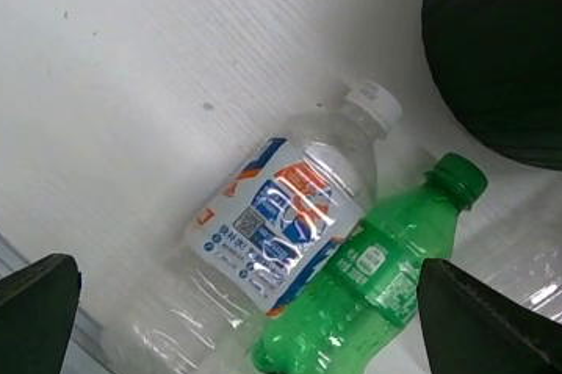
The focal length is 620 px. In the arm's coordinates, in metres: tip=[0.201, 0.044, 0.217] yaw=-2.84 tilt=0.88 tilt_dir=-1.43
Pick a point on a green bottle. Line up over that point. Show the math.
Green bottle: pixel (360, 301)
Going straight down, the gripper lands at: (201, 229)
Error right in the image ≈ 0.082 m
Error up in the image ≈ -0.039 m
Image right, in the arm's axes = (cos(yaw), sin(yaw)) = (cos(-2.84), sin(-2.84)) = (-0.955, -0.297)
Image up, in the arm's axes = (-sin(yaw), cos(yaw)) = (0.297, -0.955)
Move = error right · image right + error up · image up = 0.082 · (-0.955, -0.297) + (-0.039) · (0.297, -0.955) = (-0.090, 0.013) m
Goal = tip + move = (0.201, 0.044) + (-0.090, 0.013) = (0.111, 0.057) m
Length of the move = √((-0.090)² + 0.013²) = 0.091 m
Lined up before moving (within 0.02 m)? 0.091 ≥ 0.02, so no
